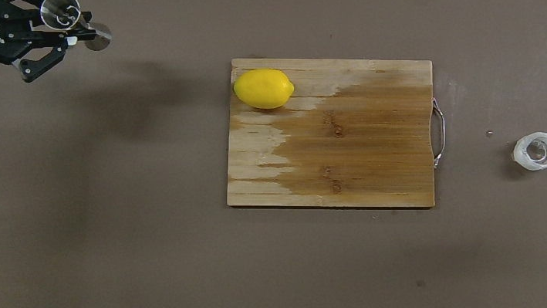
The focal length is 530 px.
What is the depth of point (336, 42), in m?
0.901
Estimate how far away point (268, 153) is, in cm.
86.1
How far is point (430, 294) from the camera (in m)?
0.850
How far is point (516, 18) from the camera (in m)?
0.913
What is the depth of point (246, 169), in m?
0.853
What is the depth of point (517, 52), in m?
0.902
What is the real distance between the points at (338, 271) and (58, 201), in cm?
46.6
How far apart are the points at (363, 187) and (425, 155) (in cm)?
11.3
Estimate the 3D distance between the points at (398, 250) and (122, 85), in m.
0.535
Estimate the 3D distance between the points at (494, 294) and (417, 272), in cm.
12.7
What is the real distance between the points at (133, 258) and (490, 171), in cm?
59.9
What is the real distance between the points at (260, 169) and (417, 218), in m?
0.268
